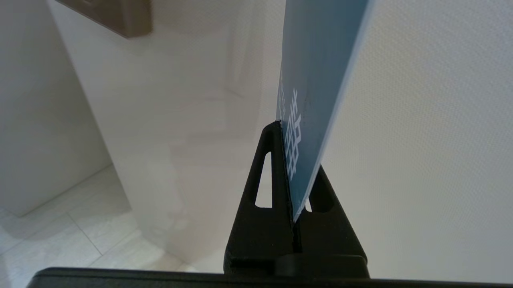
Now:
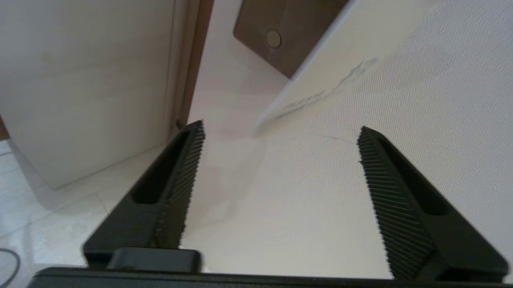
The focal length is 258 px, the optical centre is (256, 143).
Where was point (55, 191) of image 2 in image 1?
[23, 217]
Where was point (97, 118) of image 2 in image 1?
[45, 135]
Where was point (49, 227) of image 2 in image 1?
[21, 256]
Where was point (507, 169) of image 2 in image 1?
[352, 98]
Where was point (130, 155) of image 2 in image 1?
[97, 169]
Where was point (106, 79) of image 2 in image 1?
[39, 93]
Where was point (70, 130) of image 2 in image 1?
[15, 152]
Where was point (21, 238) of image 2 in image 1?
out of view
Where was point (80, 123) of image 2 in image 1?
[25, 143]
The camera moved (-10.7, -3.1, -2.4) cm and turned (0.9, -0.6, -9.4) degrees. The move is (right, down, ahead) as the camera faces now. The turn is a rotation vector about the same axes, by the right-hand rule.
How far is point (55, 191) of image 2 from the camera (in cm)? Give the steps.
In image 1: (23, 217)
Lens distortion: small
Corrected for the turn = (23, 217) rotated by (-0.9, 0.6, 9.4) degrees = (18, 182)
Shift in x = 18 - 55 = -37 px
Pixels from centre = 18 - 256 = -238 px
Depth = (focal length * move right - pixels from centre * move ahead) / shift = (258 * (-10.7) - (-238) * (-2.4)) / (-37) = (-2760.6 - 571.2) / (-37) = -3331.8 / (-37) = 90.0 cm
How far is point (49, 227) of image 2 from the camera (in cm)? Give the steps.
In image 1: (21, 256)
Lens distortion: small
Corrected for the turn = (21, 256) rotated by (-0.9, 0.6, 9.4) degrees = (9, 220)
Shift in x = 9 - 49 = -40 px
Pixels from centre = 9 - 256 = -247 px
Depth = (focal length * move right - pixels from centre * move ahead) / shift = (258 * (-10.7) - (-247) * (-2.4)) / (-40) = (-2760.6 - 592.8) / (-40) = -3353.4 / (-40) = 83.8 cm
